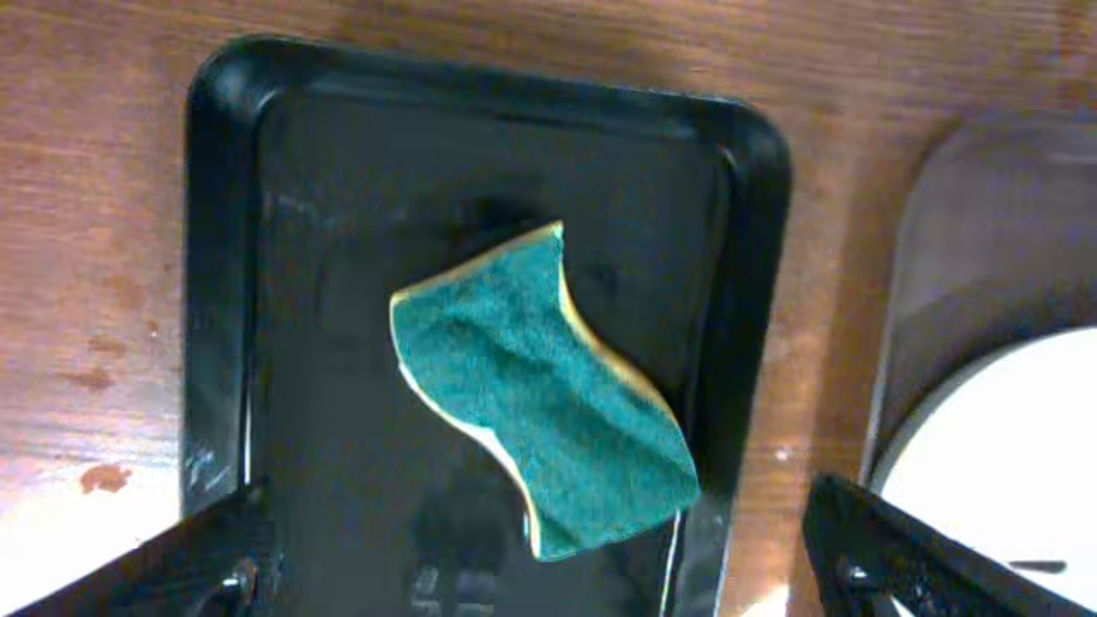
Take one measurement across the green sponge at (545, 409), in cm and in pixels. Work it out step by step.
Actual size ≈ 11.6 cm
Edge pixels: (461, 265), (622, 539)
Apparent size = √((622 − 461)² + (539 − 265)²) = 318 px
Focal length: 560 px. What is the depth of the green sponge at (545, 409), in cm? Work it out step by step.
Distance = focal length × actual size ÷ apparent size = 560 × 11.6 ÷ 318 = 20.4 cm
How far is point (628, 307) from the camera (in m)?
0.223
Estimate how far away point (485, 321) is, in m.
0.189
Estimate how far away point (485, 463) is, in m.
0.229
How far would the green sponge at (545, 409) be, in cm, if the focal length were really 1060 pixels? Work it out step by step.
Distance = focal length × actual size ÷ apparent size = 1060 × 11.6 ÷ 318 = 38.7 cm
